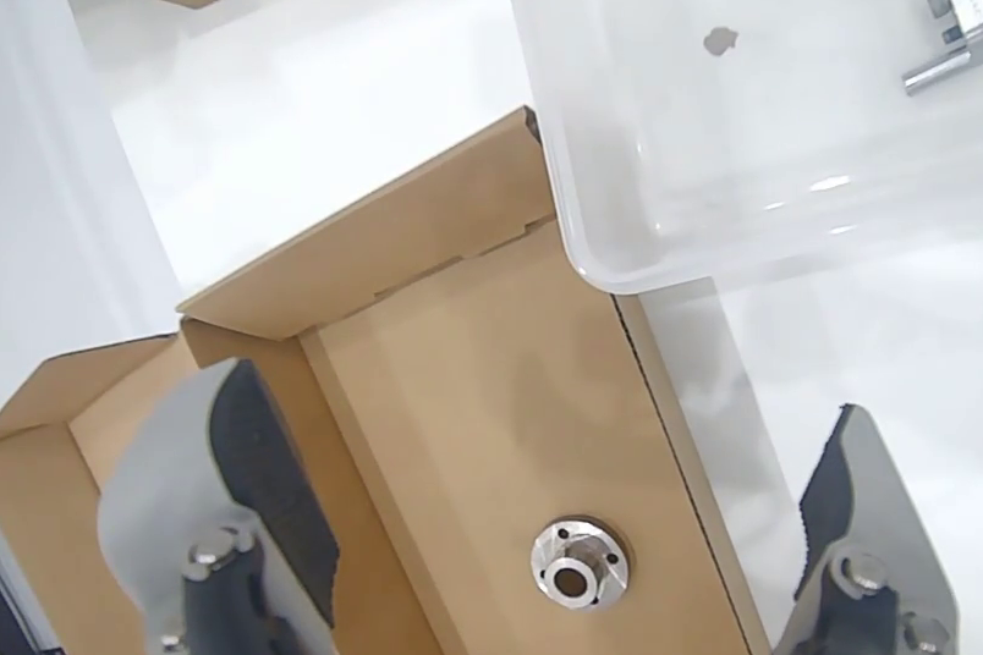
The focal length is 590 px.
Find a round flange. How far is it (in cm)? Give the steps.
Position in the image: (578, 570)
Edge pixels: (567, 517), (592, 608)
Size in the image = √((592 - 567)² + (608 - 517)²) = 94 px
Actual size ≈ 4.8 cm
Depth = focal length · actual size / size in the image = 590 · 4.8 / 94 = 30.1 cm
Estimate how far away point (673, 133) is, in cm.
26.0
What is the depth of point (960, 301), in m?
0.241
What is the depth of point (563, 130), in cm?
19.2
